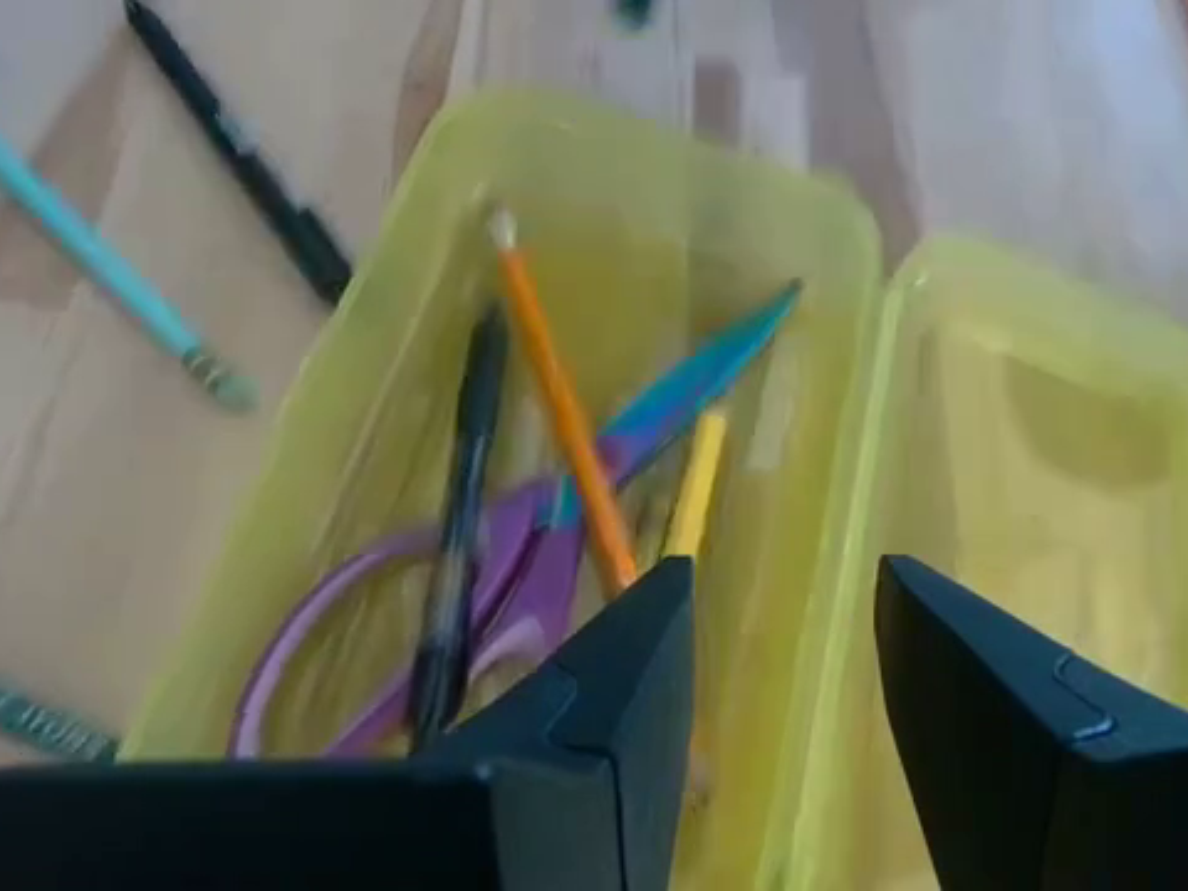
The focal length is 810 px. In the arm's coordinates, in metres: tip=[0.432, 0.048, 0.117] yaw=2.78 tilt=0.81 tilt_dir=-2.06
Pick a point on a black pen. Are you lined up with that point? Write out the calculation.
Black pen: pixel (295, 223)
Going straight down, the gripper lands at: (690, 704)
Gap right in the picture ≈ -0.126 m
Gap up in the picture ≈ 0.137 m
Picture right, in the arm's axes = (cos(yaw), sin(yaw)) = (cos(2.78), sin(2.78)) = (-0.935, 0.354)
Picture up, in the arm's axes = (-sin(yaw), cos(yaw)) = (-0.354, -0.935)
Move = gap right × picture right + gap up × picture up = -0.126 × (-0.935, 0.354) + 0.137 × (-0.354, -0.935) = (0.069, -0.173) m
Target = tip + move = (0.432, 0.048) + (0.069, -0.173) = (0.501, -0.125) m
Length of the move = √(0.069² + (-0.173)²) = 0.186 m
Lined up (within 0.02 m)? 0.186 ≥ 0.02, so no
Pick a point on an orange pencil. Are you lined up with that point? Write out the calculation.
Orange pencil: pixel (610, 533)
Going straight down, the gripper lands at: (690, 704)
Gap right in the picture ≈ -0.024 m
Gap up in the picture ≈ 0.042 m
Picture right, in the arm's axes = (cos(yaw), sin(yaw)) = (cos(2.78), sin(2.78)) = (-0.935, 0.354)
Picture up, in the arm's axes = (-sin(yaw), cos(yaw)) = (-0.354, -0.935)
Move = gap right × picture right + gap up × picture up = -0.024 × (-0.935, 0.354) + 0.042 × (-0.354, -0.935) = (0.008, -0.048) m
Target = tip + move = (0.432, 0.048) + (0.008, -0.048) = (0.440, 0.000) m
Length of the move = √(0.008² + (-0.048)²) = 0.049 m
Lined up (within 0.02 m)? 0.049 ≥ 0.02, so no
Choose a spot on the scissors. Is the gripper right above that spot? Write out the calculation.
Scissors: pixel (533, 523)
Going straight down, the gripper lands at: (690, 704)
Gap right in the picture ≈ -0.045 m
Gap up in the picture ≈ 0.046 m
Picture right, in the arm's axes = (cos(yaw), sin(yaw)) = (cos(2.78), sin(2.78)) = (-0.935, 0.354)
Picture up, in the arm's axes = (-sin(yaw), cos(yaw)) = (-0.354, -0.935)
Move = gap right × picture right + gap up × picture up = -0.045 × (-0.935, 0.354) + 0.046 × (-0.354, -0.935) = (0.026, -0.059) m
Target = tip + move = (0.432, 0.048) + (0.026, -0.059) = (0.458, -0.011) m
Length of the move = √(0.026² + (-0.059)²) = 0.064 m
Lined up (within 0.02 m)? 0.064 ≥ 0.02, so no
